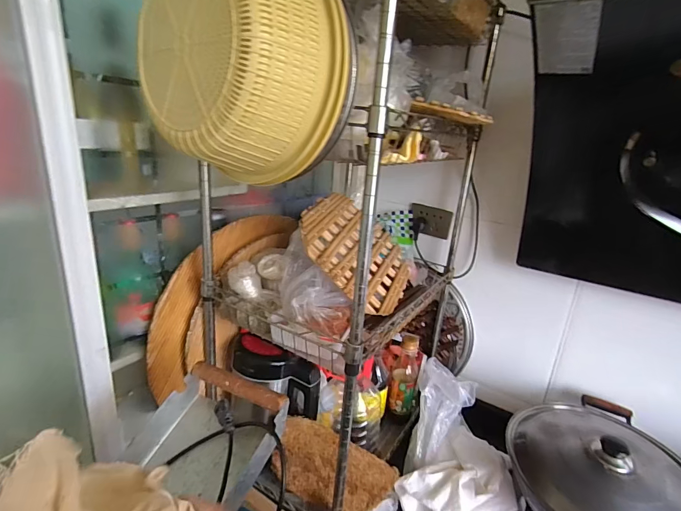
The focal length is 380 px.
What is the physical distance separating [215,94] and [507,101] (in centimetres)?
73.8

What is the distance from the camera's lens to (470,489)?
73.7 centimetres

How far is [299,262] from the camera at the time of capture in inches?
27.86

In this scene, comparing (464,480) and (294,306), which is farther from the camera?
(464,480)

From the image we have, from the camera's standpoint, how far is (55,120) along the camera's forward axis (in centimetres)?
51.1

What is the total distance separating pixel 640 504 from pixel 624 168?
22.21 inches

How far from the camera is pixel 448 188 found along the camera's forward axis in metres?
0.98

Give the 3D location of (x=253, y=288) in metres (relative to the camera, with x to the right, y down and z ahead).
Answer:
(-0.158, 0.061, 0.706)

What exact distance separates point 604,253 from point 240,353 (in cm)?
109.6

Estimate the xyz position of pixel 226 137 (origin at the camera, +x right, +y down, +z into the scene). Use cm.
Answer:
(-12.4, -12.9, 42.2)

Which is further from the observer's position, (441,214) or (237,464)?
(441,214)

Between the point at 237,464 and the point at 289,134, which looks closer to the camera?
the point at 289,134

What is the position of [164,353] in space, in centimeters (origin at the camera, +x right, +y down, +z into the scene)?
(-33.5, 18.7, 74.0)

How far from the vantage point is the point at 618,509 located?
59.9 centimetres

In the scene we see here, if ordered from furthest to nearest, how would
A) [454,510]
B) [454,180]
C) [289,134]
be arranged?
[454,180], [454,510], [289,134]

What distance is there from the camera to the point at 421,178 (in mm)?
1050

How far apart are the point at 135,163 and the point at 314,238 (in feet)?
1.08

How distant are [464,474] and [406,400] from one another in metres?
0.23

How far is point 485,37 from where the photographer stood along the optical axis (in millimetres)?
766

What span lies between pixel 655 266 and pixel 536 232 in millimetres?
333

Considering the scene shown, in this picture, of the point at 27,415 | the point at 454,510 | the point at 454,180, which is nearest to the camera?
the point at 27,415

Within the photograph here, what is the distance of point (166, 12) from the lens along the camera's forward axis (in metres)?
0.43

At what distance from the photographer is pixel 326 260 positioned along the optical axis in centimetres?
67.0
